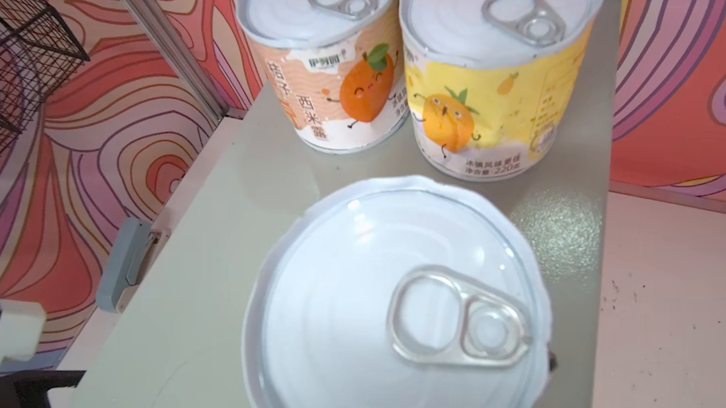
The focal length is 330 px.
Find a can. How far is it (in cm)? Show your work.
Position in the image: (497, 11)
Endpoints: (406, 66), (580, 66)
Size in pixels = 580 − 406 = 174 px
Physical size ≈ 6.6 cm
Depth = focal length × physical size / size in pixels = 330 × 6.6 / 174 = 12.5 cm
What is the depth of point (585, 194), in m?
0.156
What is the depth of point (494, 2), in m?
0.128
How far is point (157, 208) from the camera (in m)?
0.716
